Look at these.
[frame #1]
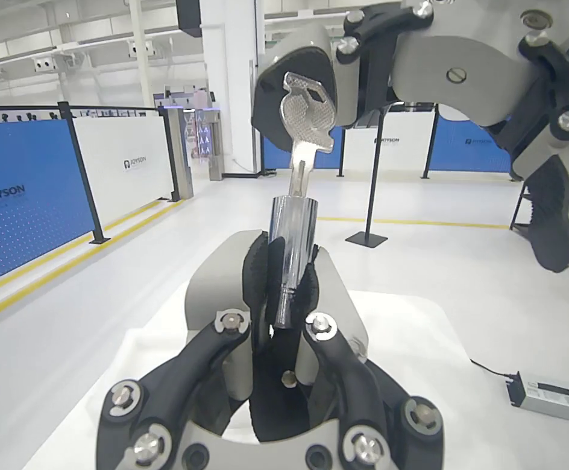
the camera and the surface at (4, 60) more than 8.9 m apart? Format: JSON {"answer": false}
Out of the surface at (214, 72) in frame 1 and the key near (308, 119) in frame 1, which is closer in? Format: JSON {"answer": "key near (308, 119) in frame 1"}
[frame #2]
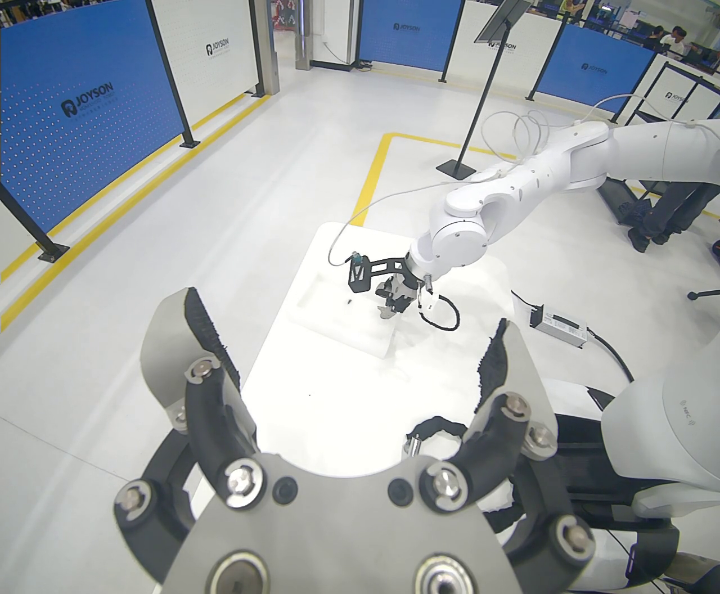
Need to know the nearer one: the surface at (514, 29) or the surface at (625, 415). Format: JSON {"answer": "surface at (625, 415)"}
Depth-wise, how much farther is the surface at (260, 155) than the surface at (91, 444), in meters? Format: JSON {"answer_m": 1.41}
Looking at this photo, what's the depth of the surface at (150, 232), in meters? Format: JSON {"answer_m": 1.71}
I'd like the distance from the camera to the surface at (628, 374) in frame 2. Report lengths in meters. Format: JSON {"answer_m": 1.30}
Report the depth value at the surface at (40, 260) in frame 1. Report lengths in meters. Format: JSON {"answer_m": 2.20}
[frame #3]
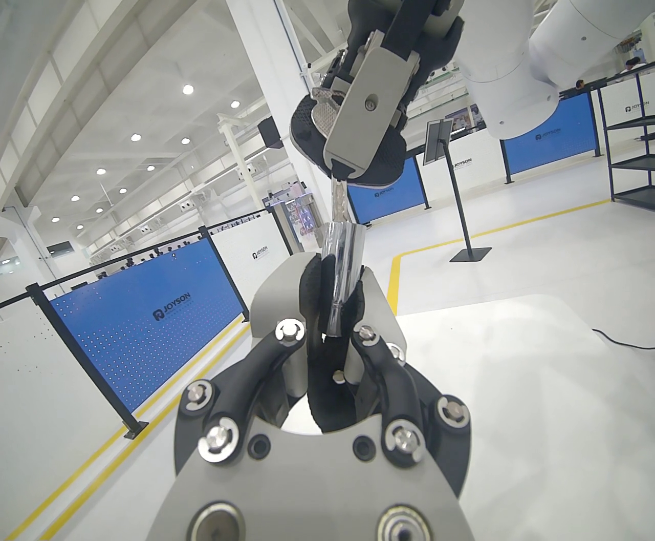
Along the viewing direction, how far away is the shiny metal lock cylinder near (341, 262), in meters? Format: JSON {"answer_m": 0.11}
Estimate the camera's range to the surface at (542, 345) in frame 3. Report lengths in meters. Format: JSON {"answer_m": 0.40}
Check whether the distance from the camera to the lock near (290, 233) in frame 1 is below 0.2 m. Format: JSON {"answer": true}
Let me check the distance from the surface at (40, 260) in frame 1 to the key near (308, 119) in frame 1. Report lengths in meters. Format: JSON {"answer_m": 2.93}
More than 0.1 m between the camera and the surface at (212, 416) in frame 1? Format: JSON {"answer": false}
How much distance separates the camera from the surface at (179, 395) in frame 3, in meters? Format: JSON {"answer_m": 1.94}
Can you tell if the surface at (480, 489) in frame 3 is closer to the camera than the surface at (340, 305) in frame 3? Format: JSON {"answer": false}
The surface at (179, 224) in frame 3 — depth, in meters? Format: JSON {"answer_m": 5.85}
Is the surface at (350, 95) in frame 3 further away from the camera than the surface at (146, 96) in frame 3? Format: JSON {"answer": false}
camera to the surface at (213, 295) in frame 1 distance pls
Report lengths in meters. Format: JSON {"answer_m": 0.08}
